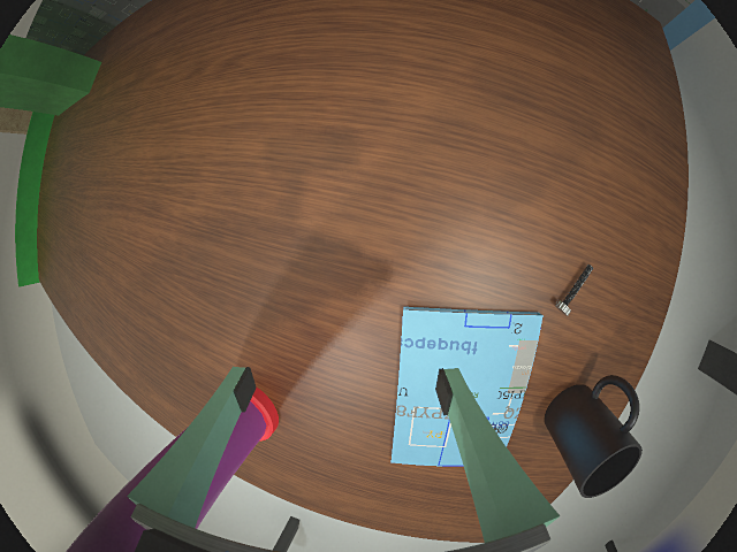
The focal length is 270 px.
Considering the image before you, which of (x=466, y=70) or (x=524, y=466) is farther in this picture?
(x=524, y=466)

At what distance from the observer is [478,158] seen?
215 mm

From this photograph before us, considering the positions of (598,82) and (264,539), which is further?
(264,539)

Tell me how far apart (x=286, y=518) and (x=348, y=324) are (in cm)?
201.6

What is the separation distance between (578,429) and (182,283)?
1.601 feet

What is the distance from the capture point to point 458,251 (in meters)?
0.23

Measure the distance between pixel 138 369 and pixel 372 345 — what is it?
18.87 inches

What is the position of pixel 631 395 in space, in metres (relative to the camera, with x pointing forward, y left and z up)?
(0.141, -0.236, -0.107)

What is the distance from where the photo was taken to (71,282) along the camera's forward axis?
41.4cm

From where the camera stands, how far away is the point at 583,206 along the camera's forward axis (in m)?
0.20

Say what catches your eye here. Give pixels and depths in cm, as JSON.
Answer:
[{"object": "mug", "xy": [594, 436], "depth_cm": 14.9}, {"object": "bolt", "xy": [572, 291], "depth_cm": 20.4}, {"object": "book", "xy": [484, 365], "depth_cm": 23.2}]

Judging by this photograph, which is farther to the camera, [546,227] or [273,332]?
[273,332]

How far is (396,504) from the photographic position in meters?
0.30

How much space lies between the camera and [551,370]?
9.04 inches

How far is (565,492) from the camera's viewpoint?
2.874 ft

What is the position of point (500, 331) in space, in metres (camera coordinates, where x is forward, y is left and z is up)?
(0.224, -0.121, -0.051)

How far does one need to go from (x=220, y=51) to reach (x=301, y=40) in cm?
13.6

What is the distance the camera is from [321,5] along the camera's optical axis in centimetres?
21.0
